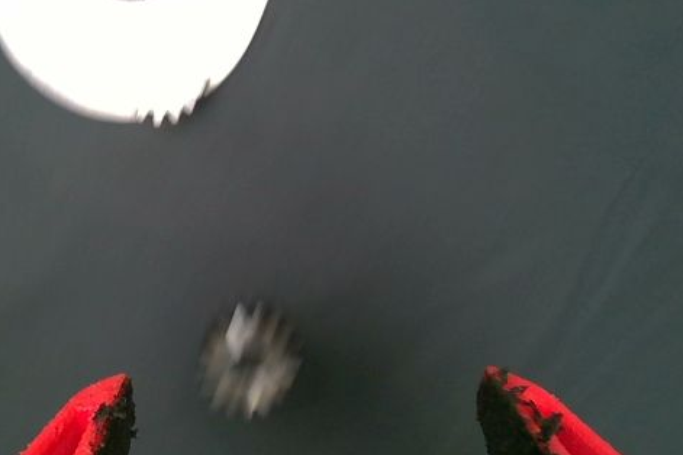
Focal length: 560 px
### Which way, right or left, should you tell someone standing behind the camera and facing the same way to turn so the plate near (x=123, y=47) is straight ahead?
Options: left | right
left

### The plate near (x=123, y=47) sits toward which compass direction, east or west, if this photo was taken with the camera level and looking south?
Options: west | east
east

